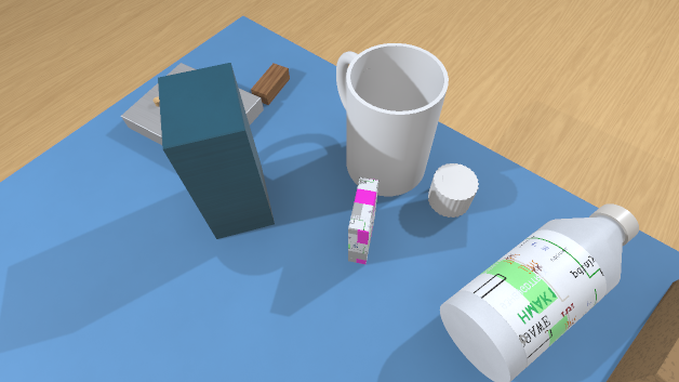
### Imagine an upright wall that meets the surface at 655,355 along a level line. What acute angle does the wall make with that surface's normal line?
90 deg.

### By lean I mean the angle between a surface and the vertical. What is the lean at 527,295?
90 deg.

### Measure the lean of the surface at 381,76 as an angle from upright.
0 deg.

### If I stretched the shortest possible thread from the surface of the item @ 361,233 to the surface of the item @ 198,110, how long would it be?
7 centimetres.

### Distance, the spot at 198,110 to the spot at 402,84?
17 centimetres.

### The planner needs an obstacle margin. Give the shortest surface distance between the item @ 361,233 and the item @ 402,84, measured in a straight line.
2 centimetres.

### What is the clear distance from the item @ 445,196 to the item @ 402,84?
1 centimetre.

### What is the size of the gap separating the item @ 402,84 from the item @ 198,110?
8 centimetres.

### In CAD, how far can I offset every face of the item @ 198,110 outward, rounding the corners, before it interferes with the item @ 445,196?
13 centimetres.

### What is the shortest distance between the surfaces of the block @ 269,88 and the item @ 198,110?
8 centimetres.

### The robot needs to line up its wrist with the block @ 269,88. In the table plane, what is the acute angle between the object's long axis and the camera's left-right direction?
63 deg.

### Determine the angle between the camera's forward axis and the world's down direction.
32 deg.

